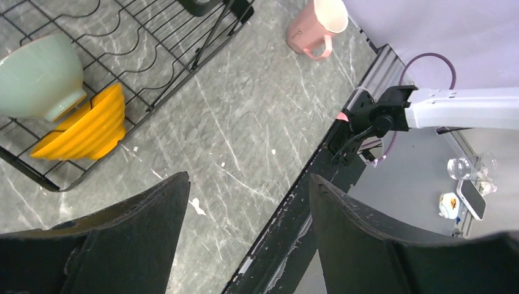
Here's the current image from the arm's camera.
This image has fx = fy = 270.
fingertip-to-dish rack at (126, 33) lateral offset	0.203 meters to the left
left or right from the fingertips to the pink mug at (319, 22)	Right
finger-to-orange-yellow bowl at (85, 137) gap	0.226 meters
